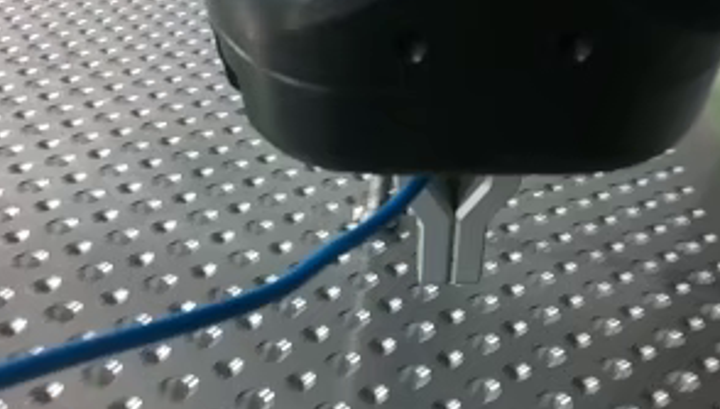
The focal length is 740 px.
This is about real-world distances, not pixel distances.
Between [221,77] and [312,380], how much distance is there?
0.689 feet

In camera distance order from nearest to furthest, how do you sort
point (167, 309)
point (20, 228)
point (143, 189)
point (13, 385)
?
point (13, 385) → point (167, 309) → point (20, 228) → point (143, 189)

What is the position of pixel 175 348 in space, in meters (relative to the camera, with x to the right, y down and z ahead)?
(-0.051, 0.040, 0.206)

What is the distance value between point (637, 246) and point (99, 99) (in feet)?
0.769

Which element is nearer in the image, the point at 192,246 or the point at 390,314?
the point at 390,314

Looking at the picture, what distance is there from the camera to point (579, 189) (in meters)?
0.314

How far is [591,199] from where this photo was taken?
1.013 ft

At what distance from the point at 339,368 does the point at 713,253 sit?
0.164m

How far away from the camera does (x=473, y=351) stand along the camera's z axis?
21.8cm

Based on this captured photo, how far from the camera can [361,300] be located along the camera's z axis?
0.234 metres

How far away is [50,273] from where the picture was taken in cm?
22.8

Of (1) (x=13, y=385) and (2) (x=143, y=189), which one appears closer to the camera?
(1) (x=13, y=385)

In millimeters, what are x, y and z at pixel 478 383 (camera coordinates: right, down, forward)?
(33, 50, 207)

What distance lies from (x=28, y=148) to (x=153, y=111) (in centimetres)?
5.7

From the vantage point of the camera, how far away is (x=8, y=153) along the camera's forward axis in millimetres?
289

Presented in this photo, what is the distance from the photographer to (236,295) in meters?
0.227

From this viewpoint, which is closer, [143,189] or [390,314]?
[390,314]

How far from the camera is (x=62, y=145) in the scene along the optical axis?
0.295 metres

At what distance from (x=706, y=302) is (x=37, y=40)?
32.8 cm

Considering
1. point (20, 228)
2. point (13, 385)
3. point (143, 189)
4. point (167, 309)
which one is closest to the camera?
point (13, 385)

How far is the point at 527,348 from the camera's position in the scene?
0.223 meters

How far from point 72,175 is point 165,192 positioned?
3.5 cm

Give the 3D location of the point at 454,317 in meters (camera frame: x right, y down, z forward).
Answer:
(0.030, 0.036, 0.233)
